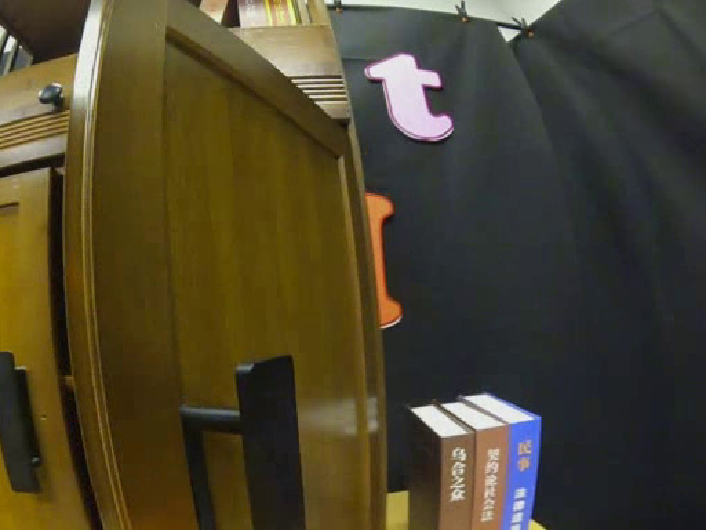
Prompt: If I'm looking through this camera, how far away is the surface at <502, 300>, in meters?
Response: about 0.955 meters

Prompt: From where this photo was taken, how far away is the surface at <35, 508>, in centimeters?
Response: about 29.5 centimeters

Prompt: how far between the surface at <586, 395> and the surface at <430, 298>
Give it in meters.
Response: about 0.479 meters

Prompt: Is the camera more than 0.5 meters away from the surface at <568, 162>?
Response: yes

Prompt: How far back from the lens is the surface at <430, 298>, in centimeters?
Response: about 93.9 centimeters

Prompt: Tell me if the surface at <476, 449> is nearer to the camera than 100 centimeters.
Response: yes

